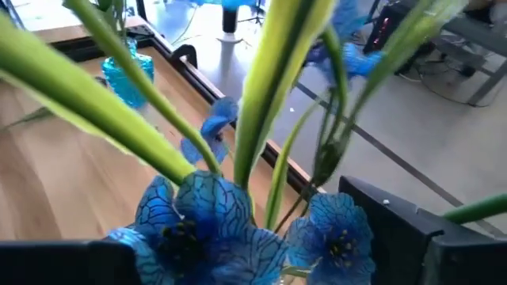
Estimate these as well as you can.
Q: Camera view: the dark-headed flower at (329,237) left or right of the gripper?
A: right
